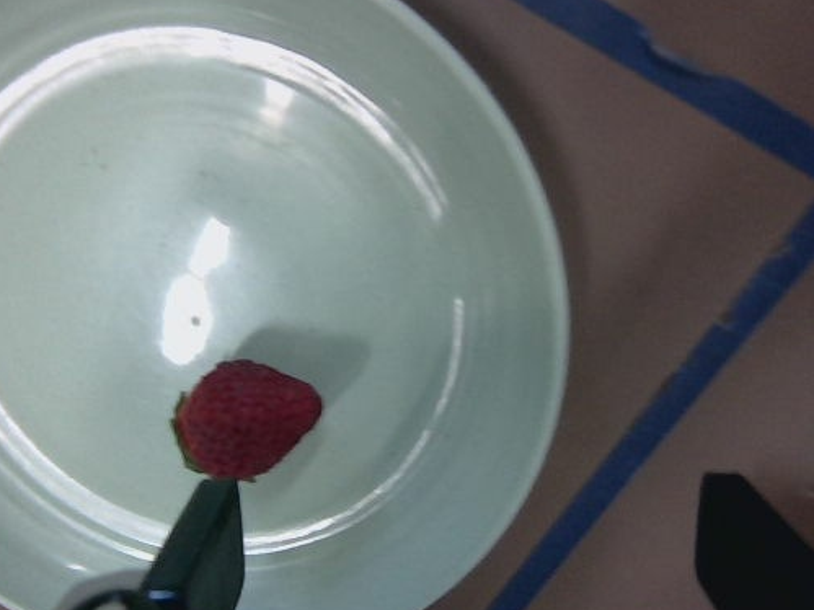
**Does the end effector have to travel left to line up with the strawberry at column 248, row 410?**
yes

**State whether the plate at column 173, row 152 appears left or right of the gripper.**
left

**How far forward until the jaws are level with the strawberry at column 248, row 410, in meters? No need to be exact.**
0.03 meters

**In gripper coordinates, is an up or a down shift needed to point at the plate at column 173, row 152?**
up

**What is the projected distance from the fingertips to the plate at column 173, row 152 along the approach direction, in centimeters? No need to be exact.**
4 centimeters

